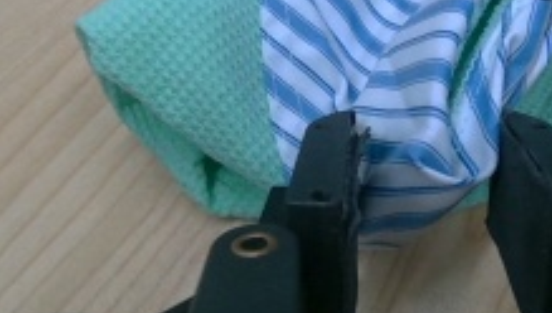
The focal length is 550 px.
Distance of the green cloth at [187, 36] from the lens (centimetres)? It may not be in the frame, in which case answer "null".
13.7
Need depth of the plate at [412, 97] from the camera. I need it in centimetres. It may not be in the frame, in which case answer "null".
null
